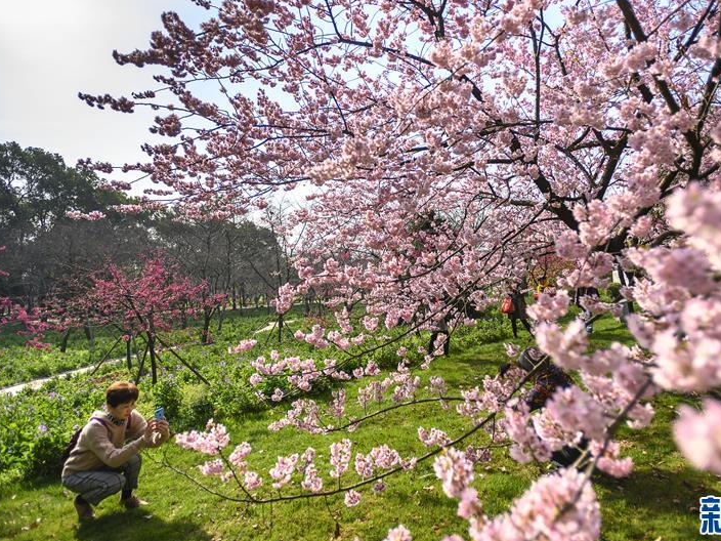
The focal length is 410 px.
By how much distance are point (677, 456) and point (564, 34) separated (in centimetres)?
530

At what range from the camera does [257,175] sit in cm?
607

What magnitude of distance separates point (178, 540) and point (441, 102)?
496 centimetres

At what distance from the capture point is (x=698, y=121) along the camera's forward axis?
2.54 metres

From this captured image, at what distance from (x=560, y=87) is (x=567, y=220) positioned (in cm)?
195

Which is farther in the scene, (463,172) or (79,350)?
(79,350)

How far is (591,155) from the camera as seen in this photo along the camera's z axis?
7.76m

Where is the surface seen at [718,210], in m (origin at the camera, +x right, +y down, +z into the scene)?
(0.92, -0.15, 0.96)

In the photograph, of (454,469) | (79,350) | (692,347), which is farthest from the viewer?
(79,350)

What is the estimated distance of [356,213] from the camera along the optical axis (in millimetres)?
7493

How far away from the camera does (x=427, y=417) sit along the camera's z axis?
6623mm

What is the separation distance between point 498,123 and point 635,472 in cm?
414

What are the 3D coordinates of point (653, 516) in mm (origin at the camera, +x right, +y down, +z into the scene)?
(2781, 2327, 3578)

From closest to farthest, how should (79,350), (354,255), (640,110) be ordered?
(640,110) < (354,255) < (79,350)

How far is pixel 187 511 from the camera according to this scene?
489 centimetres

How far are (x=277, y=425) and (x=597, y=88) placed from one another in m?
5.12

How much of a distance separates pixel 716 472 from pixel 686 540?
153 centimetres

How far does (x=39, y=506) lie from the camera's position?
5.39 metres

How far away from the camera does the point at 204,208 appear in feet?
30.6

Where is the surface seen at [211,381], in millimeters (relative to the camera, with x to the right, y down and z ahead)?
(-3383, 2576, 9841)

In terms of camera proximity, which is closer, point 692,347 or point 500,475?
point 692,347

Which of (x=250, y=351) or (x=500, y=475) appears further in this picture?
(x=250, y=351)

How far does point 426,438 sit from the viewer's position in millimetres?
4844
